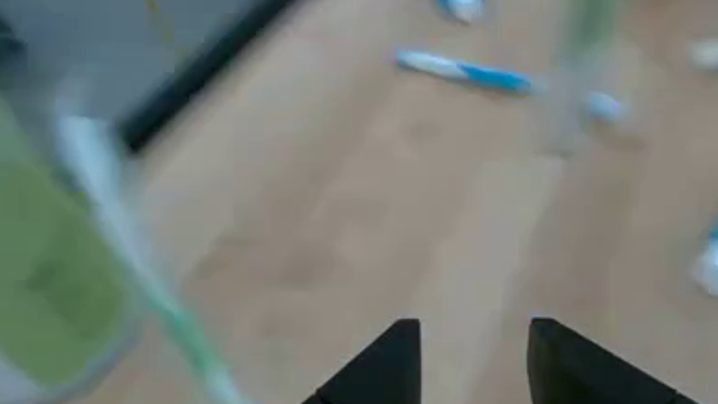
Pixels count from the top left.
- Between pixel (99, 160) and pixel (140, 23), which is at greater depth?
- Pixel (140, 23)
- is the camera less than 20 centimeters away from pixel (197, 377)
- Nope
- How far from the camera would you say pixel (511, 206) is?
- Approximately 36.3 centimeters
